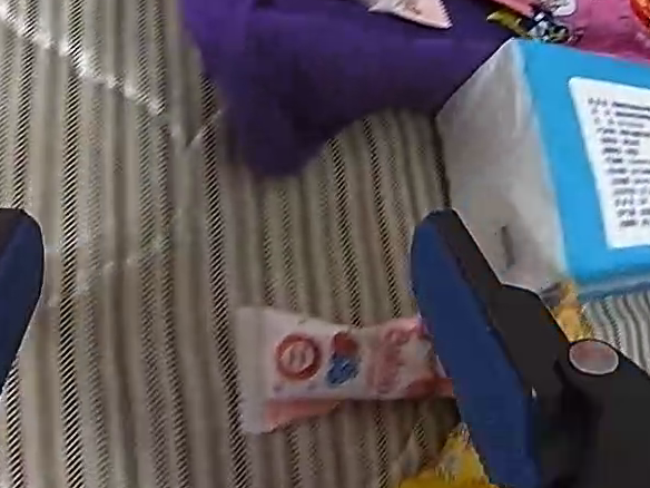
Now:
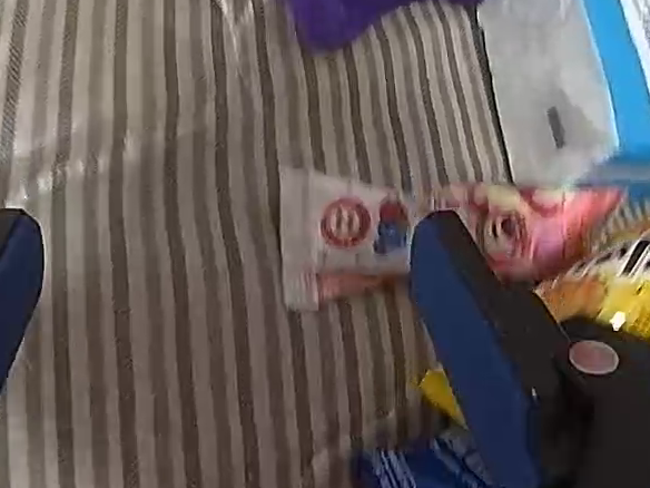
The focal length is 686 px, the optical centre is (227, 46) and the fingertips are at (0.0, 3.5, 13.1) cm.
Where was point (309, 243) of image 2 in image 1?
[262, 376]
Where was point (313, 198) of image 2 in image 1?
[265, 333]
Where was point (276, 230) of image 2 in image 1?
[226, 360]
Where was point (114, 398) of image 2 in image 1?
out of view
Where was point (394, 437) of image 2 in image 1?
out of view
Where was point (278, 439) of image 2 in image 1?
out of view
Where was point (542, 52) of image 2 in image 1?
[498, 167]
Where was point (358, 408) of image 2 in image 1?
out of view
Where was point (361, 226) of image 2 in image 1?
[313, 359]
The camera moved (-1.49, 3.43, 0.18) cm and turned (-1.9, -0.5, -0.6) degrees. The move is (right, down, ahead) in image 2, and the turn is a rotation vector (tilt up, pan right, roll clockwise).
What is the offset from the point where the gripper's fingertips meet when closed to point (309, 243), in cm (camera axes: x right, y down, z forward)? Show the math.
Match in image 1: (262, 376)
Lens distortion: too large to triangulate
Estimated depth: about 18.8 cm
Right of the camera: about 2.3 cm
Down from the camera: about 5.6 cm
From the fingertips = (right, down, depth) - fingertips = (2.3, 5.6, 18.8) - (0.0, 3.5, 13.1) = (2.3, 2.1, 5.7) cm
Between the fingers? no
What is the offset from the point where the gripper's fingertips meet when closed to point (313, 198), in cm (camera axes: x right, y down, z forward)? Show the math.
Match in image 1: (265, 333)
Lens distortion: too large to triangulate
Estimated depth: about 19.2 cm
Right of the camera = (x - centre x) * depth / focal length = (313 - 227) * 19.2 / 686 = 2.4 cm
Down from the camera = (y - centre y) * depth / focal length = (198 - 46) * 19.2 / 686 = 4.3 cm
From the fingertips = (right, down, depth) - fingertips = (2.4, 4.3, 19.2) - (0.0, 3.5, 13.1) = (2.4, 0.8, 6.1) cm
Between the fingers? no
